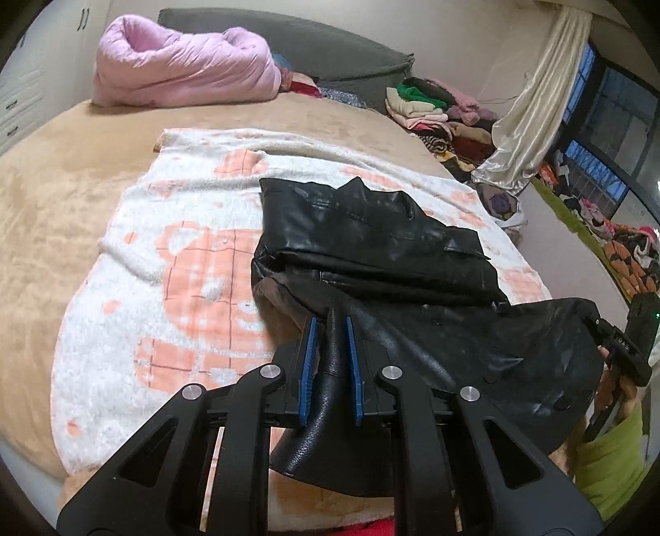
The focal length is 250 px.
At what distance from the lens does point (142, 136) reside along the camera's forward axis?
459 millimetres

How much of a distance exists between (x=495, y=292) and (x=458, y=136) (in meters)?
1.688

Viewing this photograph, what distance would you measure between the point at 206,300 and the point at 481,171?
6.829 ft

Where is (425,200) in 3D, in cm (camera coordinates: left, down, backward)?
(-25.7, -16.8, -64.3)

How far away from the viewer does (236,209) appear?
1.178 ft

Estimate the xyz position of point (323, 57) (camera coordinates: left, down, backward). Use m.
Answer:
(0.054, -1.594, -1.509)

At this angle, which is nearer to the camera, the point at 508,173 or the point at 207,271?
the point at 207,271

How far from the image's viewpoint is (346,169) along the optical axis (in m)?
0.605

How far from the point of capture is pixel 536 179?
148.7cm

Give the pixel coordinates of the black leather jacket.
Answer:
(371, 235)

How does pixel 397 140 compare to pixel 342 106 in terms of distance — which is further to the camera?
pixel 342 106

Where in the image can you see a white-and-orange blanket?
(186, 256)

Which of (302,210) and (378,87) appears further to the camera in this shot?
(378,87)

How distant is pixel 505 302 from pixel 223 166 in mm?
590

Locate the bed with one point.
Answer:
(62, 173)

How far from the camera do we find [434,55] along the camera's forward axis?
1.635m

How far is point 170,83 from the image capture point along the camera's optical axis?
60.3cm

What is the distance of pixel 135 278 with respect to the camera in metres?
0.216

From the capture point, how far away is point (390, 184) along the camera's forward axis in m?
0.631

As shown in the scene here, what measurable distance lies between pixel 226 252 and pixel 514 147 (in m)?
2.153
